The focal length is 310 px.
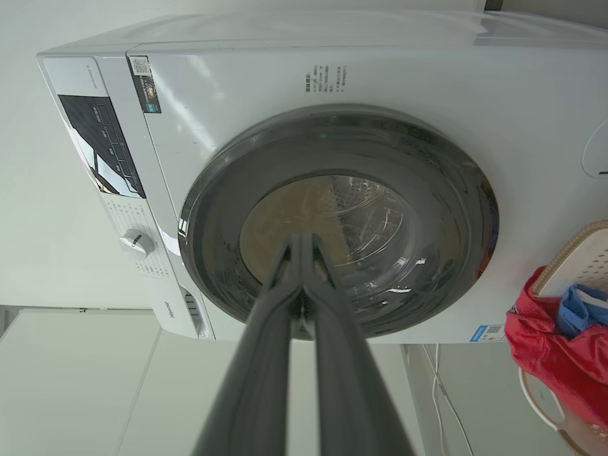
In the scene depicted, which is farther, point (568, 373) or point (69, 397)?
point (69, 397)

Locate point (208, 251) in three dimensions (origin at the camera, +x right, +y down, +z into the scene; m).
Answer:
(-0.151, 0.036, 0.489)

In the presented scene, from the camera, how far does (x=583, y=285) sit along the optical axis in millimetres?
475

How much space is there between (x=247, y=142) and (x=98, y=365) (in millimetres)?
1690

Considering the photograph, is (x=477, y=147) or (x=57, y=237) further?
(x=57, y=237)

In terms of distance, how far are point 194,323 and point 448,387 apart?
100.5 cm

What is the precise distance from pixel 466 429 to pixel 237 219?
3.591ft

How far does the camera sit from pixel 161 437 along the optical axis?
4.206 ft

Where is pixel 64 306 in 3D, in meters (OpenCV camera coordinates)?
(-1.376, 0.454, 1.742)

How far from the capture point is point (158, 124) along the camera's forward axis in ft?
1.29

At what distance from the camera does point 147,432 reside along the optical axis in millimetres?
1294

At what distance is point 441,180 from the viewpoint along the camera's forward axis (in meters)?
0.40

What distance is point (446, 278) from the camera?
0.52m

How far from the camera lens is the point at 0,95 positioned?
96.6cm

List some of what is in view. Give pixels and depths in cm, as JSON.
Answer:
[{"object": "washing machine door", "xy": [464, 216], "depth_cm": 43.2}]

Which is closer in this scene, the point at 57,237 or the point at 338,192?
the point at 338,192

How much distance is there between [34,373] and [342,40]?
1.98 m

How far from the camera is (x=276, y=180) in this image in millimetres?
419
